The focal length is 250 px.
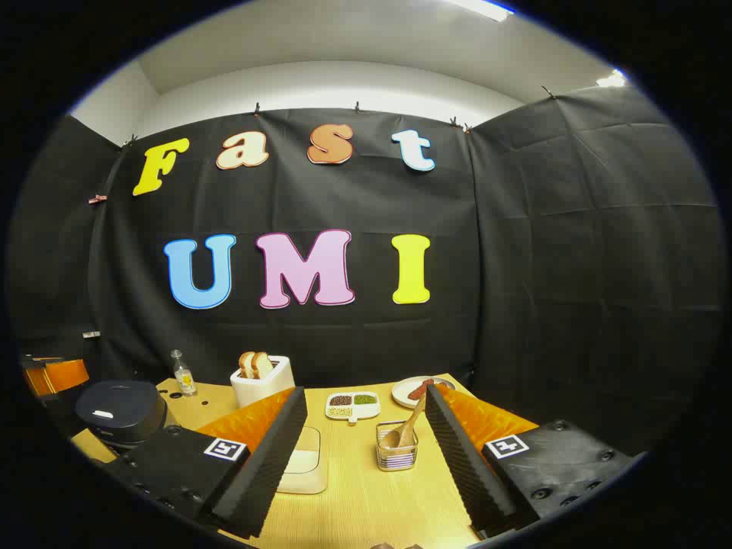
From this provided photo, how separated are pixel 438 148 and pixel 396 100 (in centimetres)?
52.9

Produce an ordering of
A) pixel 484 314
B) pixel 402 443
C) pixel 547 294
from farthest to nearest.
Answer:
pixel 484 314 → pixel 547 294 → pixel 402 443

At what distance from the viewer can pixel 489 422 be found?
8.1cm

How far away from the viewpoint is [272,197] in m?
0.89

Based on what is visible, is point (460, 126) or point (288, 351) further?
point (460, 126)

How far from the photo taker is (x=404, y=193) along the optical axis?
106.4 cm

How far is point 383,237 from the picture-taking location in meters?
1.01

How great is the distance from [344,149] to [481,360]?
1316 millimetres

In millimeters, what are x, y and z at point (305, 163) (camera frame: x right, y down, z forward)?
(-259, -541, 929)

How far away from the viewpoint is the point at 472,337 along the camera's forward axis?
1091 millimetres

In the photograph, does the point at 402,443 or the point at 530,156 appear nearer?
the point at 402,443

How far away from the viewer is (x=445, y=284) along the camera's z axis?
1.07 meters

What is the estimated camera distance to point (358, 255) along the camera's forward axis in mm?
965

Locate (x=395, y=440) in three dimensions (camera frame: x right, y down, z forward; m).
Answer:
(0.057, 0.360, 0.365)

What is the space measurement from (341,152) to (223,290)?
0.84 metres

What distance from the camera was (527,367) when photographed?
810 mm

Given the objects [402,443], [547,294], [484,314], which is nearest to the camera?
[402,443]

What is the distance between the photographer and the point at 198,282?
77.6 cm

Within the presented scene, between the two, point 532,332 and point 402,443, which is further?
point 532,332

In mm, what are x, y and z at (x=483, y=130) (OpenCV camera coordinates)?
(724, -1025, 1135)

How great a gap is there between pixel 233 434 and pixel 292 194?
97.0 cm

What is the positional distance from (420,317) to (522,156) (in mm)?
1046

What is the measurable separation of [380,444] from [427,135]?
1529 mm
